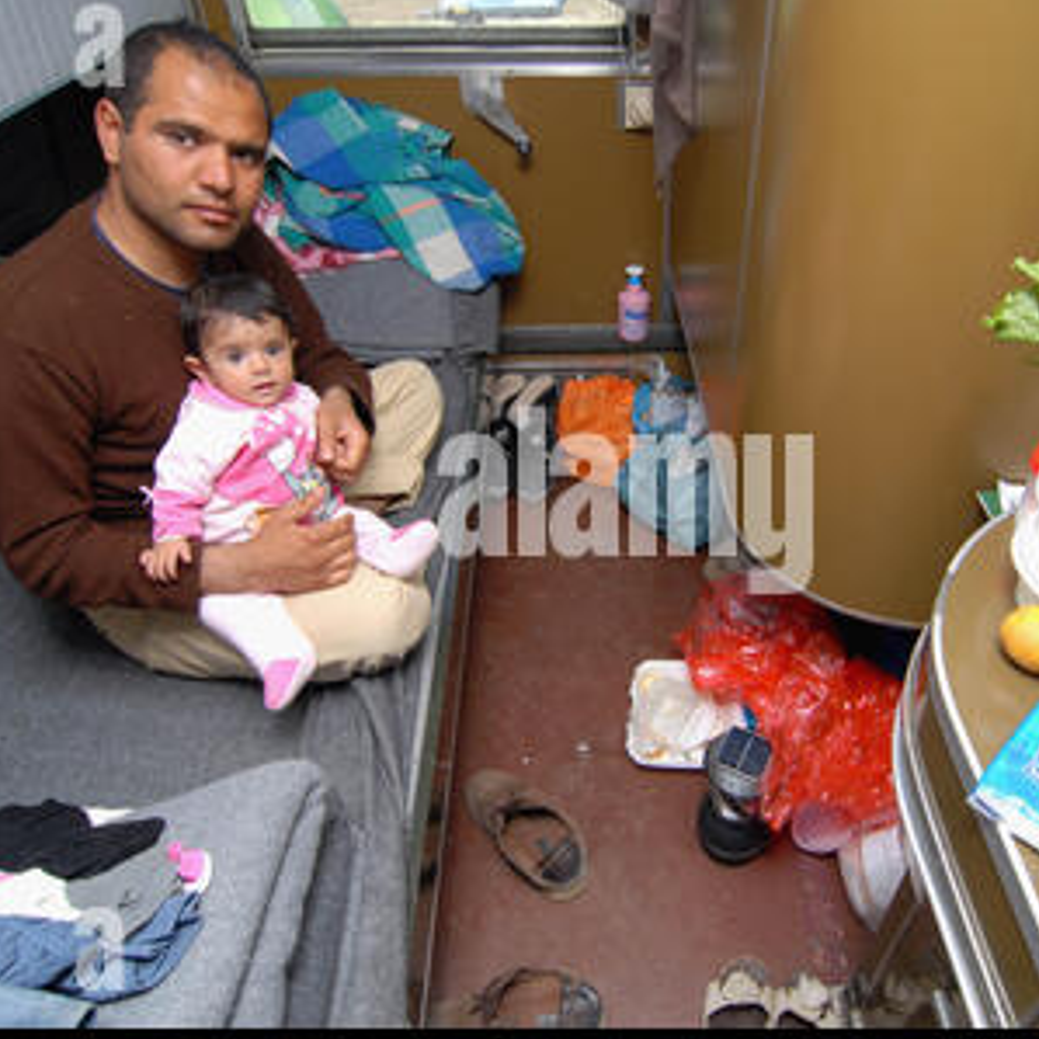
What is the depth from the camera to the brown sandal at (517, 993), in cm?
137.8
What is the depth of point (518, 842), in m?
1.61
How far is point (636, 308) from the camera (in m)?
2.49
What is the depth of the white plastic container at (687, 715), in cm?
176.3
